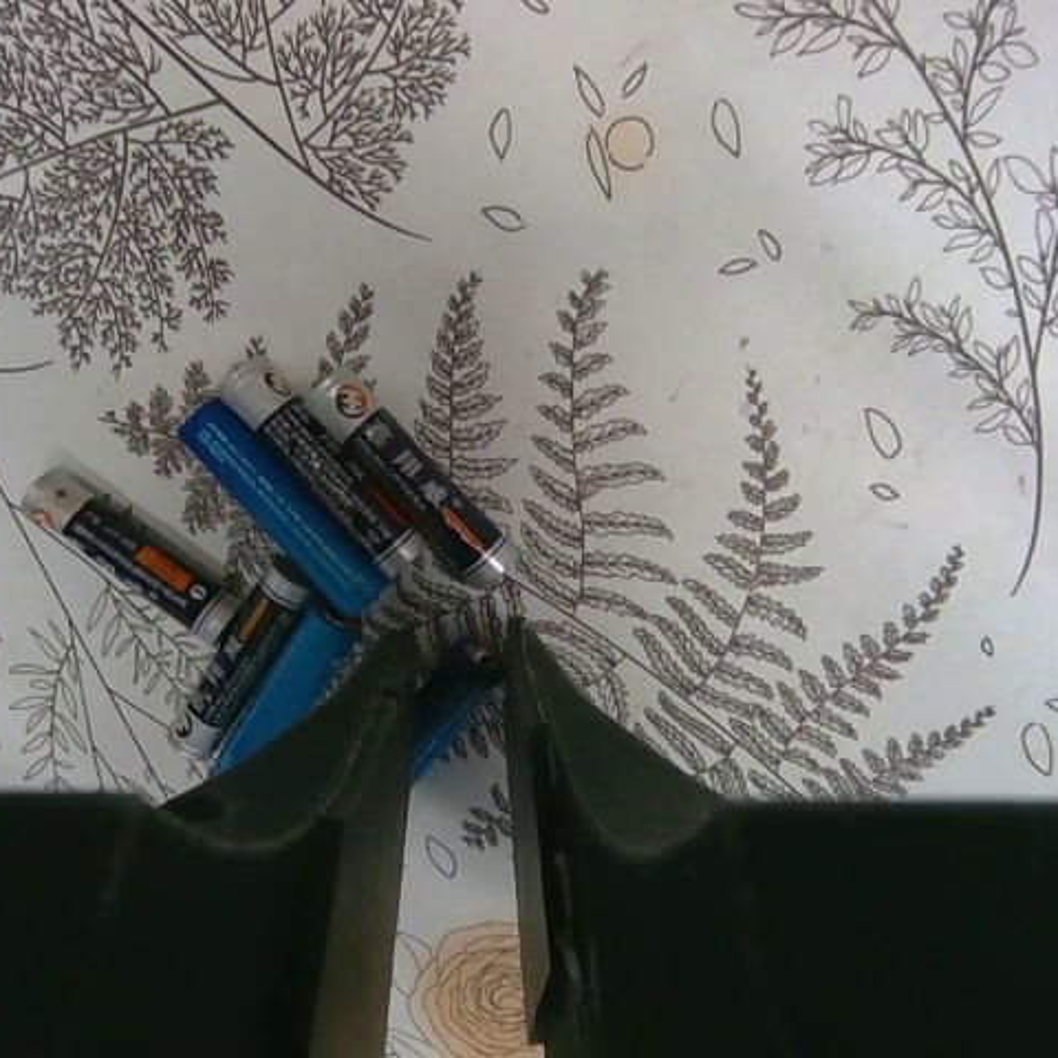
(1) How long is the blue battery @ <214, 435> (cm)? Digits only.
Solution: 4.2
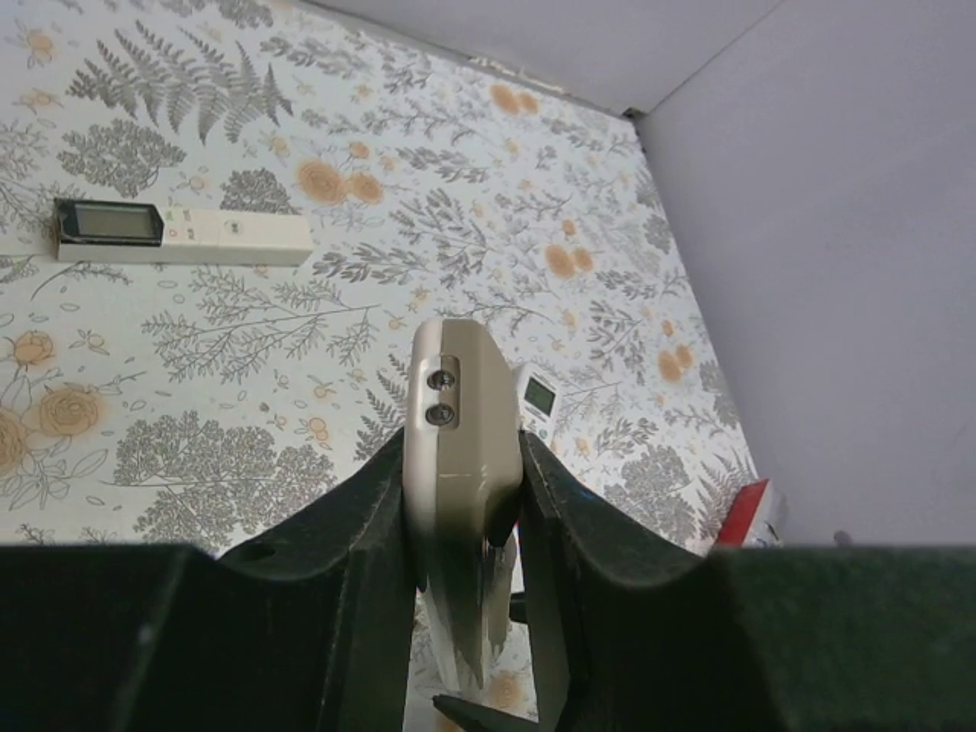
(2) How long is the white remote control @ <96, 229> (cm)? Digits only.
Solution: 14.8
